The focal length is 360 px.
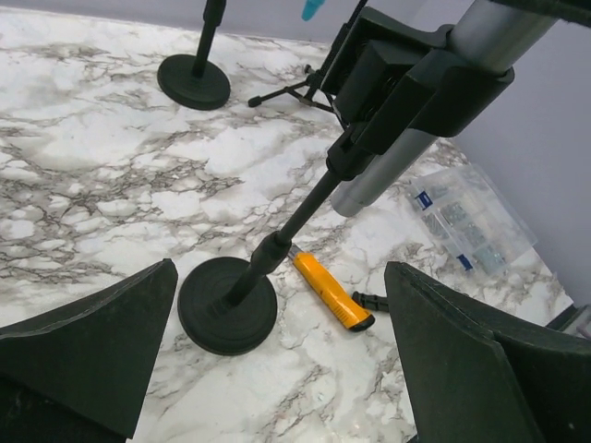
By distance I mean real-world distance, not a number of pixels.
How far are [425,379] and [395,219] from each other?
0.509 metres

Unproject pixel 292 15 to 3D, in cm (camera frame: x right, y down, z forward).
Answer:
(-1.1, -42.3, 72.0)

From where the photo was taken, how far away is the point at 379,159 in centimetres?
22.7

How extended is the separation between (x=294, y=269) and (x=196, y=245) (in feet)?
0.412

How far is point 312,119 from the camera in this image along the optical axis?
64.4cm

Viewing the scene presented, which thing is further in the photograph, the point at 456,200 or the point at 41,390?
the point at 456,200

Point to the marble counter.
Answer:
(83,175)

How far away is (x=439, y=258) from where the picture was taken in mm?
592

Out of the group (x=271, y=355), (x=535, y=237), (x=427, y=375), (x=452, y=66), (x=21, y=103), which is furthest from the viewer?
(x=535, y=237)

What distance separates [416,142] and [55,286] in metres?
0.345

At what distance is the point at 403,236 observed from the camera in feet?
1.910

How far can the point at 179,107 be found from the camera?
526 millimetres

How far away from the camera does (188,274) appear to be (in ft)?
1.295

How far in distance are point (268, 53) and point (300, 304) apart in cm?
50.2

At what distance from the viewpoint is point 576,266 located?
70.7cm

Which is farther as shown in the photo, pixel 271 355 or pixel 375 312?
pixel 375 312

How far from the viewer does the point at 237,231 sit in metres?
0.459

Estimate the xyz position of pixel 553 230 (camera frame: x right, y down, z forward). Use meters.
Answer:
(0.519, 0.009, 0.727)
